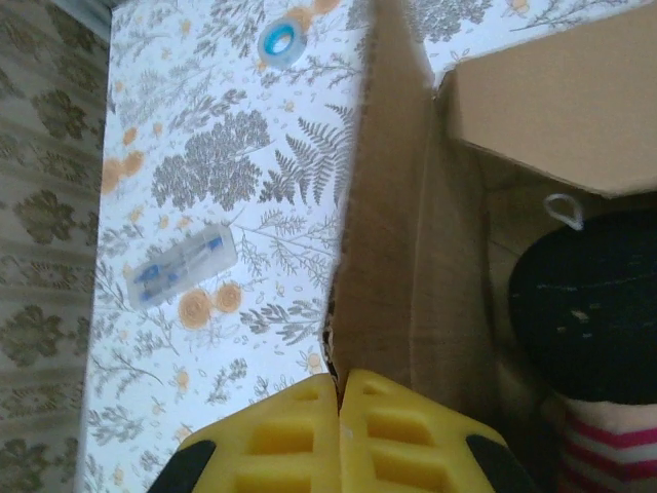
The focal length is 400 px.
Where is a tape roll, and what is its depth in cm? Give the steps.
Position in the image: (281, 43)
Opposite edges: (260, 54), (303, 33)
Size in the image = √((303 - 260)² + (54 - 33)²) = 48 px
Physical size ≈ 4.9 cm
Depth = focal length · physical size / size in the image = 400 · 4.9 / 48 = 40.8 cm
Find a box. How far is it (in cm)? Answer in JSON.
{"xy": [548, 115], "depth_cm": 14.0}
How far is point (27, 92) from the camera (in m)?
0.488
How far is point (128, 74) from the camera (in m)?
0.509
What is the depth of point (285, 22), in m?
0.402
